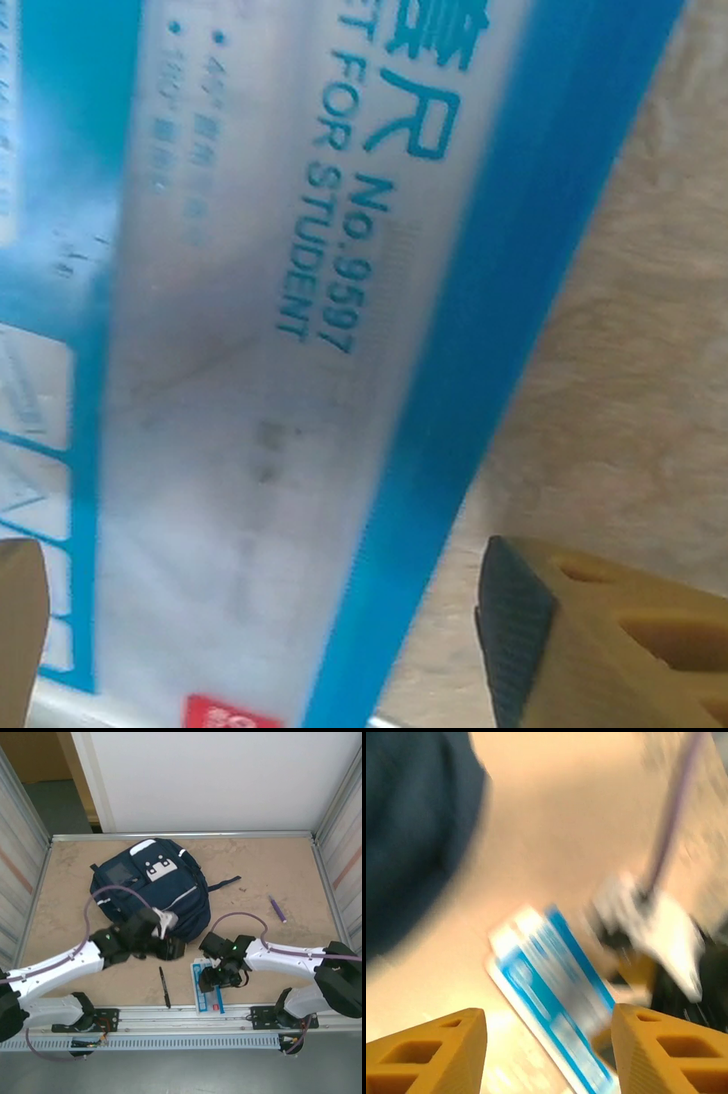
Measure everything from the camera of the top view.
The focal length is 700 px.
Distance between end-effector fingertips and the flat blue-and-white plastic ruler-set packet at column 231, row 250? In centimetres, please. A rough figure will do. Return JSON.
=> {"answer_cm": 4}
